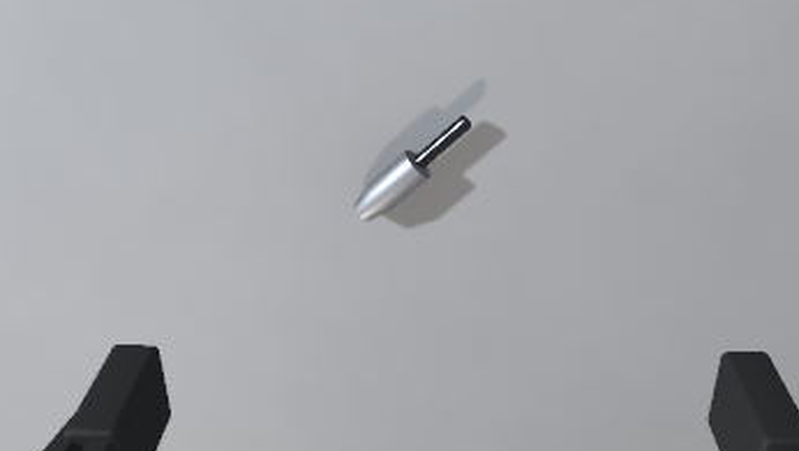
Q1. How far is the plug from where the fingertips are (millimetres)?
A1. about 109 mm

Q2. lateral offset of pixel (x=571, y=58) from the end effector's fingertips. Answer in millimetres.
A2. 33 mm right

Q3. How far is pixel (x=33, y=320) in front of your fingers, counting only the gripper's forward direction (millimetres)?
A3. about 115 mm

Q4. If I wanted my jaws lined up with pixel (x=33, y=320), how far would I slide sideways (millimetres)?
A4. 123 mm left

